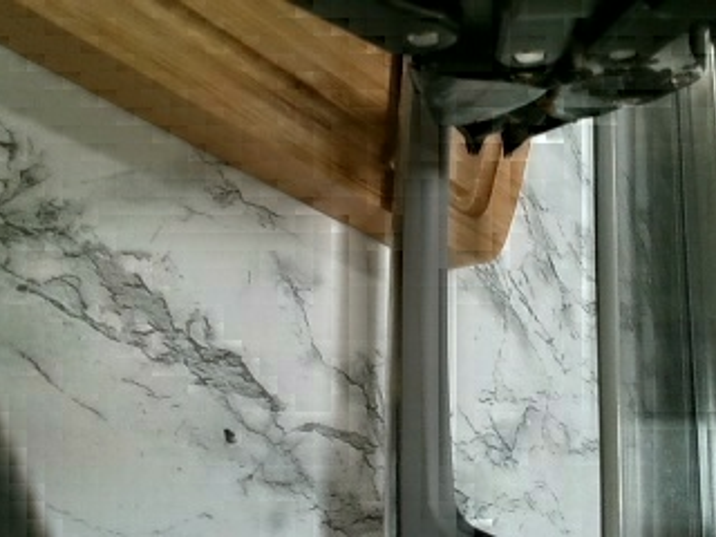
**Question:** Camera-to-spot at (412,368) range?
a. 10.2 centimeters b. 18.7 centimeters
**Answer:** b

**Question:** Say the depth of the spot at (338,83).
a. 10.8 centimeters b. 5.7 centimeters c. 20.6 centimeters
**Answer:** c

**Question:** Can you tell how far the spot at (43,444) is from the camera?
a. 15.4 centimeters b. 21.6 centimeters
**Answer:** a

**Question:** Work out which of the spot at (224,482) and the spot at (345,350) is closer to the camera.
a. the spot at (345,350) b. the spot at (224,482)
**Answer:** b

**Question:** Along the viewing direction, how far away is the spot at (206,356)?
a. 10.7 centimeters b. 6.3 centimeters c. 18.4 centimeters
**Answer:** c

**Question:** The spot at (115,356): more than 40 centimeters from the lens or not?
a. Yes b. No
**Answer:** b

